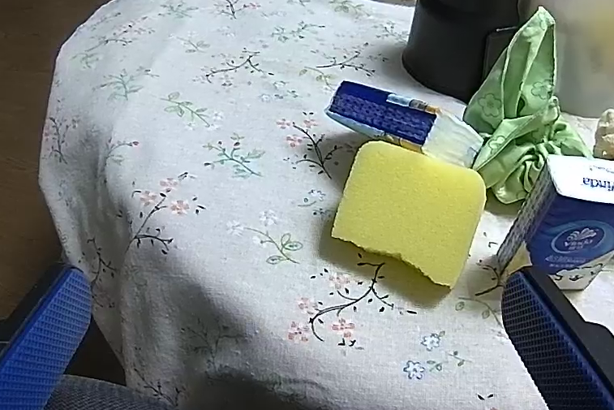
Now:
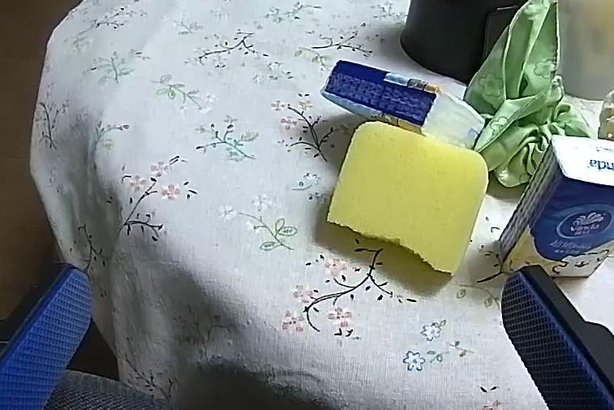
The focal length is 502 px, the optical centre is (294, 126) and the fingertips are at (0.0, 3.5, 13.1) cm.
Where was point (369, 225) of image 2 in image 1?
[372, 240]
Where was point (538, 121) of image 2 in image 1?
[535, 140]
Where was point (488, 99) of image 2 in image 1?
[487, 118]
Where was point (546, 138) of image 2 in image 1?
[542, 156]
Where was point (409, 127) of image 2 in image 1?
[409, 147]
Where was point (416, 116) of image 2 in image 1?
[417, 136]
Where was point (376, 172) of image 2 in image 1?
[379, 189]
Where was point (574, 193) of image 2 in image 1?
[568, 210]
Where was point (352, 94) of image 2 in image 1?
[356, 114]
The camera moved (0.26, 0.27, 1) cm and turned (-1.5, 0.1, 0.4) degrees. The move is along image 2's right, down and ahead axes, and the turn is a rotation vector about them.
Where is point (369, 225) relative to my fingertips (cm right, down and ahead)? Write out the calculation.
Match in image 1: (372, 240)
Lens distortion: small
With the camera's turn undone = (372, 240) rotated by (1.5, -0.1, -0.4) degrees = (371, 226)
Parallax in x = 371 − 369 = 2 px, too small to triangulate
Estimated depth ≈ 22.4 cm
Right of the camera ≈ 3.5 cm
Down from the camera ≈ 4.5 cm
Offset = (right, down, depth) − fingertips = (3.5, 4.5, 22.4) − (0.0, 3.5, 13.1) = (3.5, 1.0, 9.3) cm
Is that point where the fingertips would close? no
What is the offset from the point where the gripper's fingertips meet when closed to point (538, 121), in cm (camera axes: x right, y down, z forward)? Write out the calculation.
Match in image 1: (535, 140)
Lens distortion: too large to triangulate
Estimated depth ≈ 25.4 cm
Right of the camera ≈ 13.5 cm
Down from the camera ≈ -0.3 cm
Offset = (right, down, depth) − fingertips = (13.5, -0.3, 25.4) − (0.0, 3.5, 13.1) = (13.5, -3.8, 12.3) cm
Is that point where the fingertips would close? no
